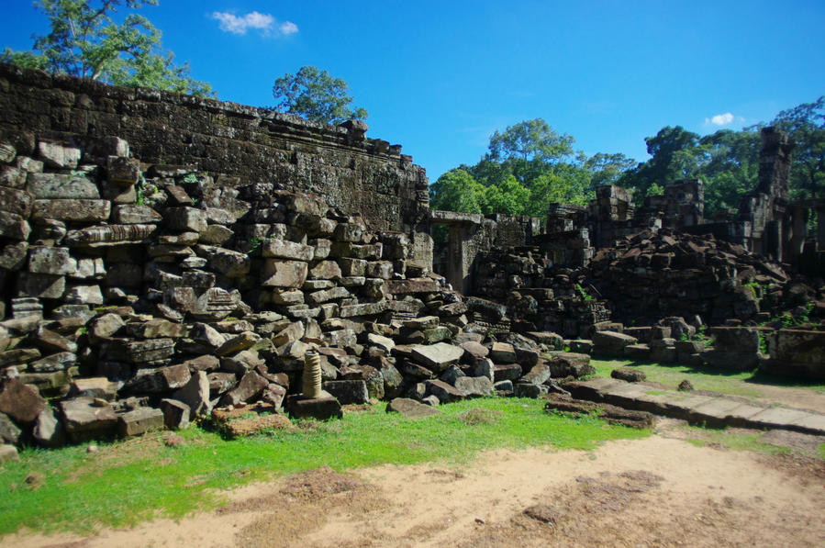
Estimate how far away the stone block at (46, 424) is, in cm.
414.5
